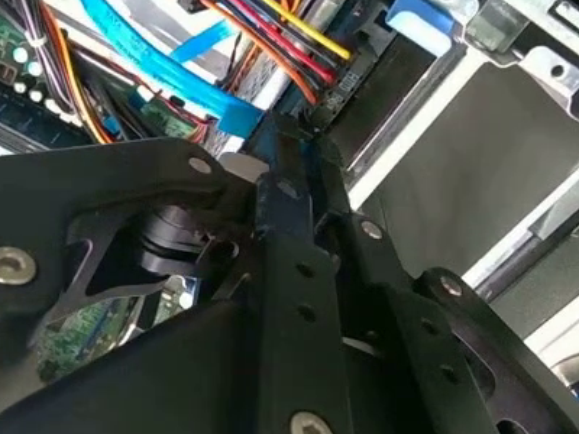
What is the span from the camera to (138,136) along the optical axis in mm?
259

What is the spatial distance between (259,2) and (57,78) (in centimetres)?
13.4

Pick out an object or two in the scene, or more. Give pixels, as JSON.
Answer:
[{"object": "flat light-blue ribbon", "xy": [133, 35]}]

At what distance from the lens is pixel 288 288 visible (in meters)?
0.086

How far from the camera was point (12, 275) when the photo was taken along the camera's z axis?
0.068 meters

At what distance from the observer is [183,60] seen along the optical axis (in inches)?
9.33

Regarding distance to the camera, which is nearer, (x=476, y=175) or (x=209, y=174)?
(x=209, y=174)

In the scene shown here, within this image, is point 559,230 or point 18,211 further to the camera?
point 559,230

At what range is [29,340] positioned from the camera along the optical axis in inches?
2.71

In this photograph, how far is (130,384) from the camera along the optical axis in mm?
68

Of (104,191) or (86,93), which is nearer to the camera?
(104,191)

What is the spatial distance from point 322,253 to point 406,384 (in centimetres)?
2.5

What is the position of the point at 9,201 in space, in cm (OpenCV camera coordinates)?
(-3.9, -0.2, 7.7)

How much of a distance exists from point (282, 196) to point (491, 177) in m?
0.135

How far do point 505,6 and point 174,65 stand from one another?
3.43 inches

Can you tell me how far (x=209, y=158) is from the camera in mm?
114

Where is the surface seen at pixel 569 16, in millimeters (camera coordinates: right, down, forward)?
(63, -45, 130)

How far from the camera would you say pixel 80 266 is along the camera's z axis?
3.60 inches
